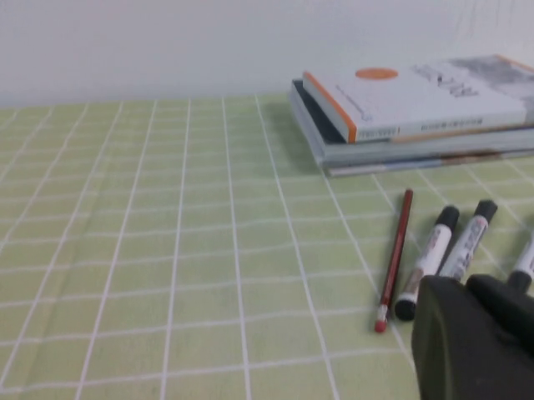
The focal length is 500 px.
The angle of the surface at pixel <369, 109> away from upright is 89 deg.
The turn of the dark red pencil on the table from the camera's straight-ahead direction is 20 deg.
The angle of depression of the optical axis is 30 deg.
